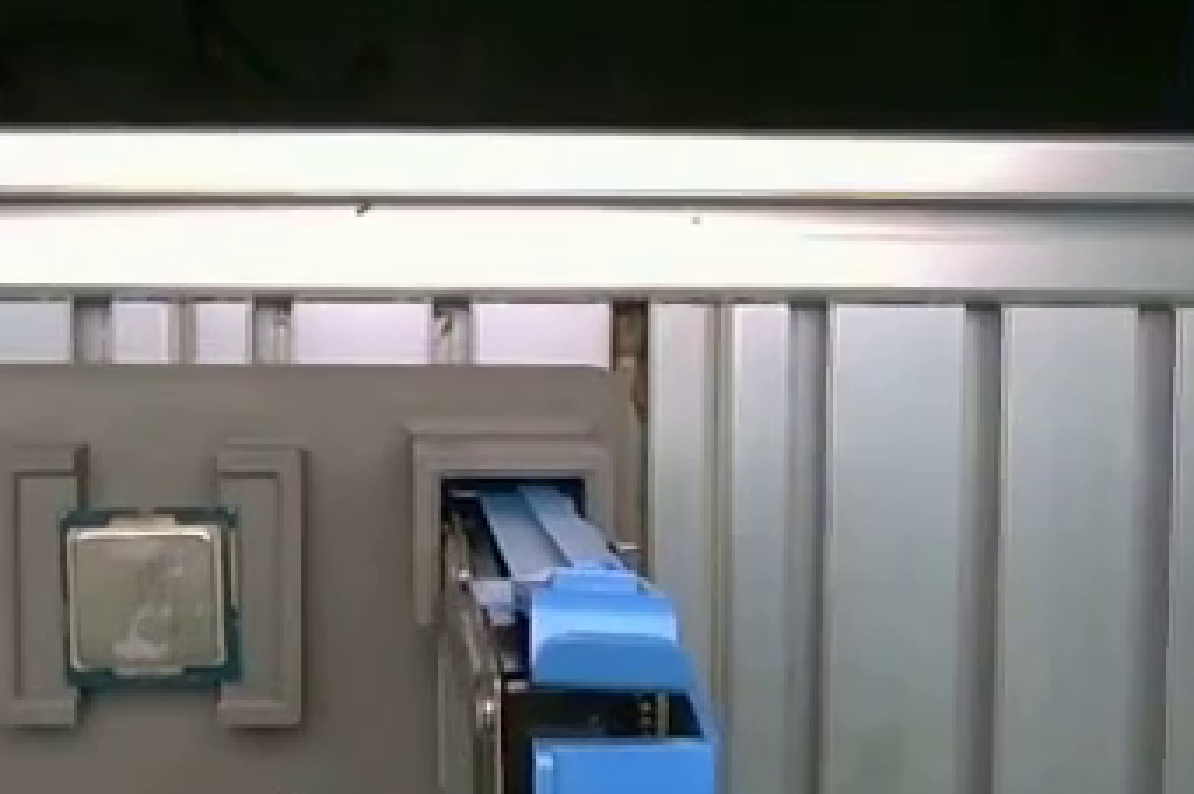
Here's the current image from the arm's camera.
Input: depth from camera for the pale grey tray located at [327, 435]
Answer in inches. Reply in plain English.
Output: Relative to the camera, the pale grey tray located at [327, 435] sits at a depth of 11.8 in.
Input: How far should the jaws open to grab the processor located at [152, 599] (inches)? Reply in plain English.
Output: The real width of the processor located at [152, 599] is roughly 1.4 in.
Input: How far does the camera sit from the counter located at [1094, 631] (inches)? Reply in plain English.
Output: The camera sees the counter located at [1094, 631] at a depth of 12.3 in.
Input: What depth would a depth sensor at the camera report for the processor located at [152, 599] (inches)? Reply in plain English.
Output: The processor located at [152, 599] has a depth from the camera of 11.3 in.
